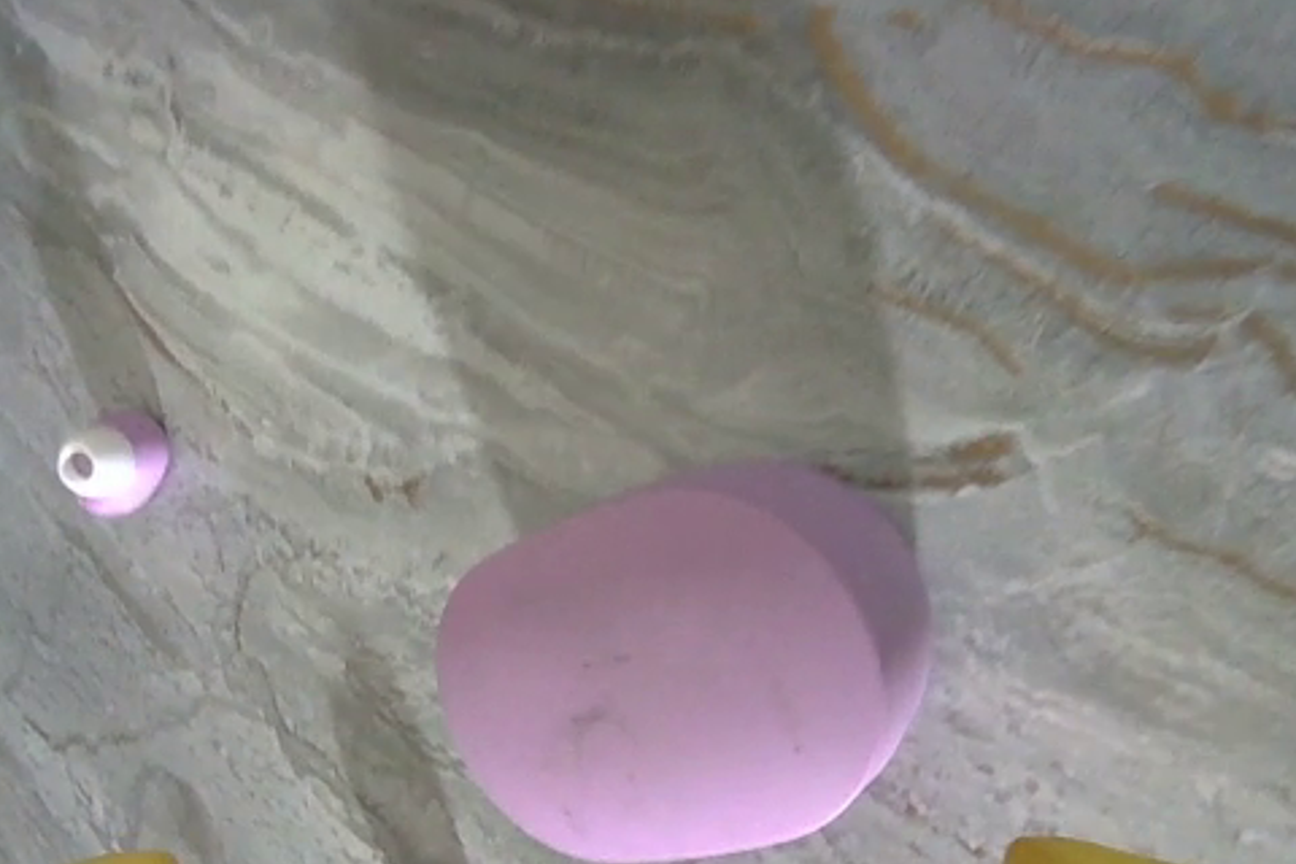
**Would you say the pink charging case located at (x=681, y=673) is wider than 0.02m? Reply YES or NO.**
YES

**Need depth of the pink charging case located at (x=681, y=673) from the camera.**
Estimated at 10.9cm.

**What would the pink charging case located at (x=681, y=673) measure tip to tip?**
5.9cm.

